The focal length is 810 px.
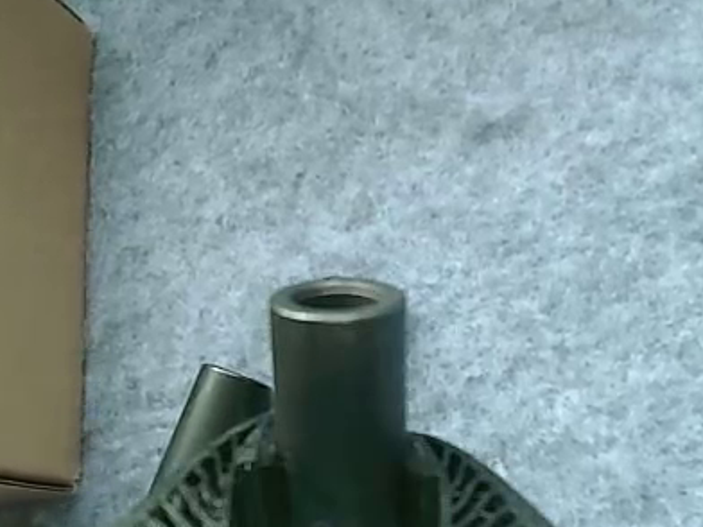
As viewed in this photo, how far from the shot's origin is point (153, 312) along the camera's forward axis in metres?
0.22

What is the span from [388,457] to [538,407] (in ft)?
0.23

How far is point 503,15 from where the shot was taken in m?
0.21

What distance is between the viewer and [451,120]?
206mm

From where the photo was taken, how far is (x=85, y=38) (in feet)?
0.88

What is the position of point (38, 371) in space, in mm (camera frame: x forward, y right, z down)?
(206, -78, 27)

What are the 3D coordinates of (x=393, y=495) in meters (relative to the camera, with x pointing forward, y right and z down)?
(0.115, 0.006, 0.033)

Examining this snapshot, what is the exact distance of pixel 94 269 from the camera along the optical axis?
236mm

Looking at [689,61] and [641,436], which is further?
[689,61]

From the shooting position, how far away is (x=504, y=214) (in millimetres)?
191

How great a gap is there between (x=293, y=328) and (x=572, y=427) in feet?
0.28

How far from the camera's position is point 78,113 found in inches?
9.95

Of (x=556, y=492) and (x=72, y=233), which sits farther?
(x=72, y=233)

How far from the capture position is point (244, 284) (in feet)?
0.70

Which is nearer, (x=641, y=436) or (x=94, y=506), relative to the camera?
(x=641, y=436)

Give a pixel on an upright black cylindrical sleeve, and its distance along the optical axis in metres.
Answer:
(334, 371), 0.108 metres

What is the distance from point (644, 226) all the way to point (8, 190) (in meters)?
0.16

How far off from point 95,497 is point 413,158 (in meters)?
0.12
